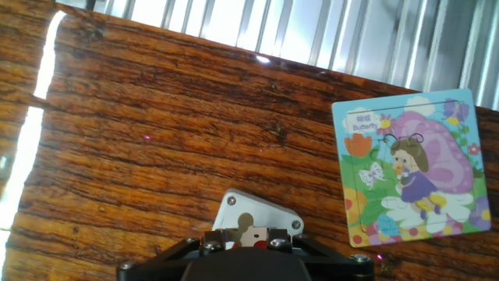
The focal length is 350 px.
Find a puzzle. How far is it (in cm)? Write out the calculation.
Pixel: (408, 140)
Edge pixels: (402, 95), (421, 238)
Span in the image = sqrt((421 - 402)^2 + (238 - 95)^2) = 144 px
Real span: about 14.8 cm
Distance = focal length * real span / span in the image = 350 * 14.8 / 144 = 36.0 cm
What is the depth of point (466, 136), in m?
0.368
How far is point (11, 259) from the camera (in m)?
0.351
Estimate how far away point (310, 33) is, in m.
0.373
